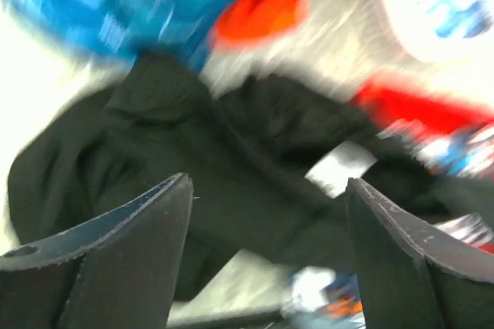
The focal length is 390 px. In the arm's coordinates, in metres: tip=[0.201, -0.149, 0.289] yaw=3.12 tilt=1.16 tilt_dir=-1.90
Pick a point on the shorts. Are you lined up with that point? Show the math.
Shorts: pixel (218, 157)
Going straight down, the gripper lands at: (117, 198)
Offset right in the image: about 0.065 m
Offset up in the image: about 0.037 m
Image right, in the arm's axes = (cos(yaw), sin(yaw)) = (cos(3.12), sin(3.12)) = (-1.000, 0.022)
Image up, in the arm's axes = (-sin(yaw), cos(yaw)) = (-0.022, -1.000)
Move = offset right * image right + offset up * image up = 0.065 * (-1.000, 0.022) + 0.037 * (-0.022, -1.000) = (-0.066, -0.036) m
Target = tip + move = (0.201, -0.149) + (-0.066, -0.036) = (0.135, -0.185) m
Distance to move = sqrt((-0.066)^2 + (-0.036)^2) = 0.075 m
Lined up (within 0.02 m)? 0.075 >= 0.02, so no
